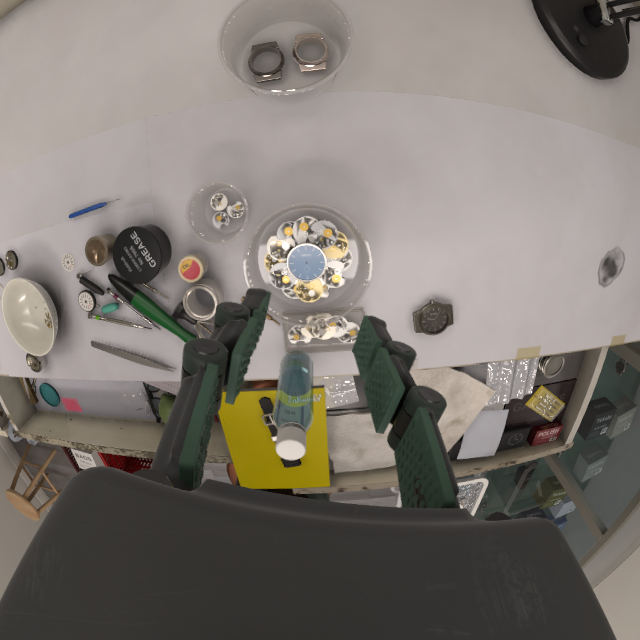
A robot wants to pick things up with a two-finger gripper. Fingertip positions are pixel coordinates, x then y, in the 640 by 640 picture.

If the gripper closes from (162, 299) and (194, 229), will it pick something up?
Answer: No

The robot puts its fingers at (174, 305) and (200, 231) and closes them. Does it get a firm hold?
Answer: No

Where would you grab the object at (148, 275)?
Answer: [[133, 215], [160, 285]]

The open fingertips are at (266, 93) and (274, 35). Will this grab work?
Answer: Yes

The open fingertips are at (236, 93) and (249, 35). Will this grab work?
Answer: No

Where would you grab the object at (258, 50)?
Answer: [[261, 31], [274, 98]]

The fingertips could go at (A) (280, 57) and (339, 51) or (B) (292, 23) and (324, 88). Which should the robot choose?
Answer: B

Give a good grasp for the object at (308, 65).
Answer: [[309, 18], [314, 92]]

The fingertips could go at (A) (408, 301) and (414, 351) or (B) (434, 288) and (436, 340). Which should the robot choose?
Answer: B

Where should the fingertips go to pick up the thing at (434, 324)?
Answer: [[408, 292], [452, 341]]

